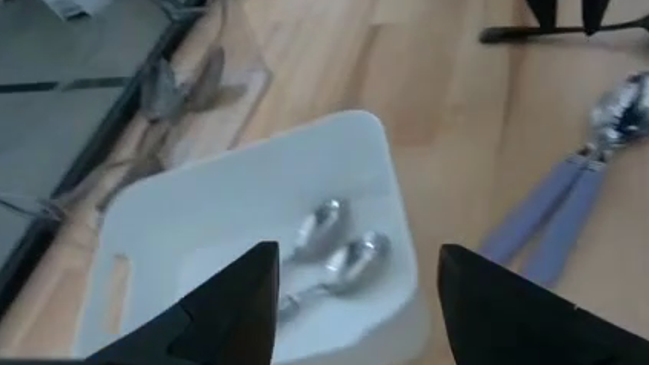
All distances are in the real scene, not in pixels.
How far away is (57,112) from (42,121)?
9.7cm

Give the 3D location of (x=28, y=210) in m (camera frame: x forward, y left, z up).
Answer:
(0.471, 0.283, -0.027)

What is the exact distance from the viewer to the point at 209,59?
0.52 m

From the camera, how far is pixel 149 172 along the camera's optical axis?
477 millimetres

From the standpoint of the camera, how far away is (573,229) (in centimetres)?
29.1

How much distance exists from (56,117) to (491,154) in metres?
2.65

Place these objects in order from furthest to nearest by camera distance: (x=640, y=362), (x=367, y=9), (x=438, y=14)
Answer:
(x=367, y=9) > (x=438, y=14) > (x=640, y=362)

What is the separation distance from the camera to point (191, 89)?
0.51m

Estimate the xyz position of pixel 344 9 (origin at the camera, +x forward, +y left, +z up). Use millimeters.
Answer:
(525, -21, 182)

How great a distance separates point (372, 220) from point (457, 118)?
0.353 ft

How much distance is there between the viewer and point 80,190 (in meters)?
0.50

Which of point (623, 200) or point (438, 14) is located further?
point (438, 14)

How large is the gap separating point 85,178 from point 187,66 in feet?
0.54

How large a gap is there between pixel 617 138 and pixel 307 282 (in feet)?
0.72

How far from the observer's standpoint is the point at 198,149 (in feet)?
1.55

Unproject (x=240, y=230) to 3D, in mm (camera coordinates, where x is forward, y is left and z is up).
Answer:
(381, 65, -37)

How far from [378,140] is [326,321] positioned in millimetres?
118

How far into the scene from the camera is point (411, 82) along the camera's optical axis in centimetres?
42.3

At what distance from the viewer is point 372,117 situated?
0.30 meters

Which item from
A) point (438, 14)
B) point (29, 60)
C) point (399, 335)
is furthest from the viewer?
point (29, 60)

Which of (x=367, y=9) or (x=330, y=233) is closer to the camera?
(x=330, y=233)

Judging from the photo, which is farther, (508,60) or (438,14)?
(438,14)

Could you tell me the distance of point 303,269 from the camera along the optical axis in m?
0.34
